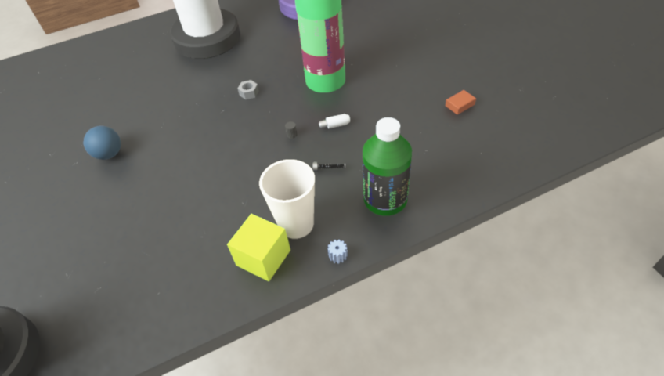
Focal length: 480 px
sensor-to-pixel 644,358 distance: 1.42 metres
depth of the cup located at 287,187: 0.68 metres
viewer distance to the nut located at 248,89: 0.88 metres
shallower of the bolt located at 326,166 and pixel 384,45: The bolt located at 326,166
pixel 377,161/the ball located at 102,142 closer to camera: Pixel 377,161
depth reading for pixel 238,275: 0.66 metres
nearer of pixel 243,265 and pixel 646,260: Pixel 243,265
